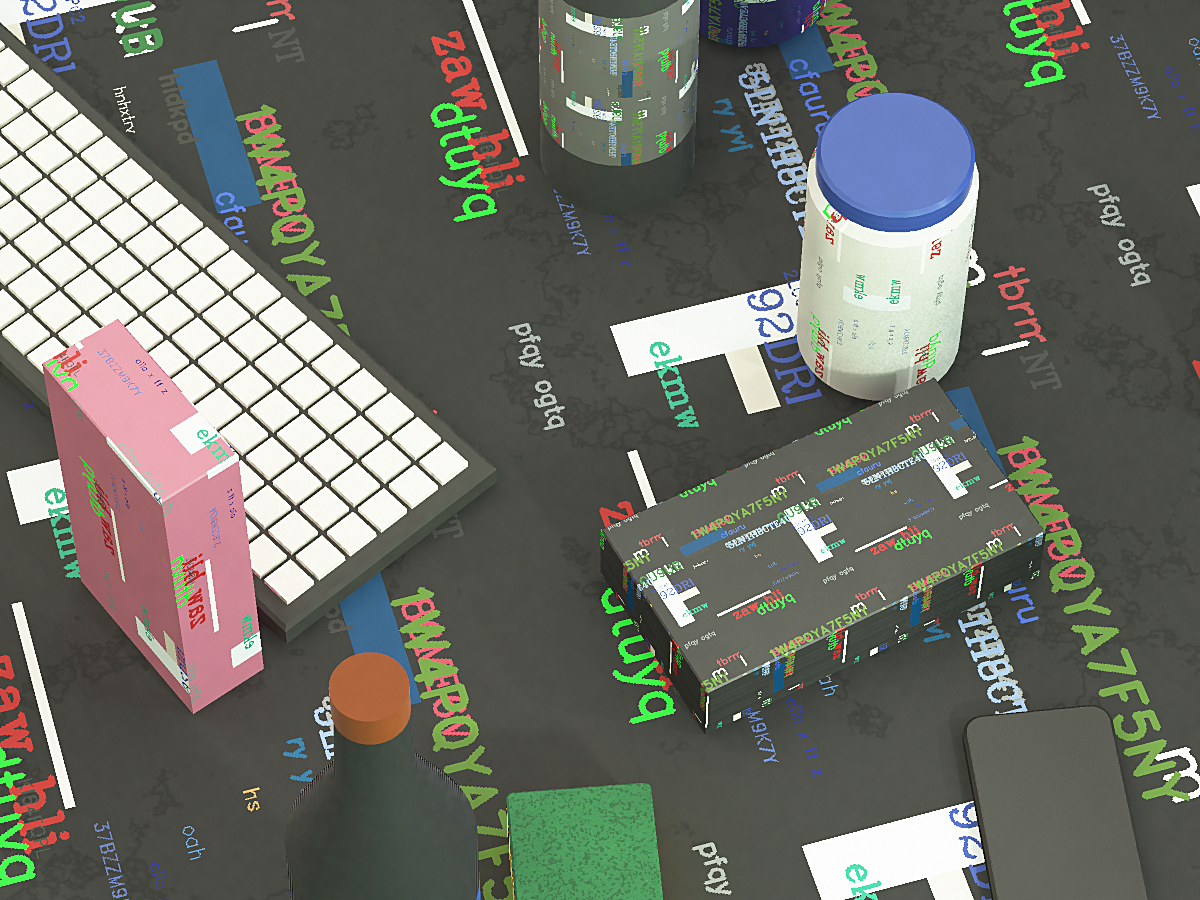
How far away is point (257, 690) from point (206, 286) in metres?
0.22

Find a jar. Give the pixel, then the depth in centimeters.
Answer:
(886, 245), 192.9 centimeters

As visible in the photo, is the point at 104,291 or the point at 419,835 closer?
the point at 419,835

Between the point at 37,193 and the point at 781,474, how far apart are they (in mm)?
397

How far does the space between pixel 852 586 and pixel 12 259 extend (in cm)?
44.2

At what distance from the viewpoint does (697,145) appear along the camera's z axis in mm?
2122

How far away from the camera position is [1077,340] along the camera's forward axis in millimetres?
2057

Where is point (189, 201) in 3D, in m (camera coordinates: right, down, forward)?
(-0.199, -0.120, 2.084)

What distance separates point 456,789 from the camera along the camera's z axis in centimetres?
169.4

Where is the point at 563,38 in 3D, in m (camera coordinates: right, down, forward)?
(-0.017, -0.191, 2.001)

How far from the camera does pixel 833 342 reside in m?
2.00

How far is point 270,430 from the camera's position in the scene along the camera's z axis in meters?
2.01

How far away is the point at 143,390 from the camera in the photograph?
5.989 feet

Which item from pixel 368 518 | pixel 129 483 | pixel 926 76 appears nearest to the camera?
pixel 129 483

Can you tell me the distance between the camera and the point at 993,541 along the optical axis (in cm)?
194.8

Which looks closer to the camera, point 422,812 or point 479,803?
point 422,812

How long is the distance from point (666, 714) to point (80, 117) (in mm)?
435

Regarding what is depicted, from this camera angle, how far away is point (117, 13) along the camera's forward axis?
216.8 cm
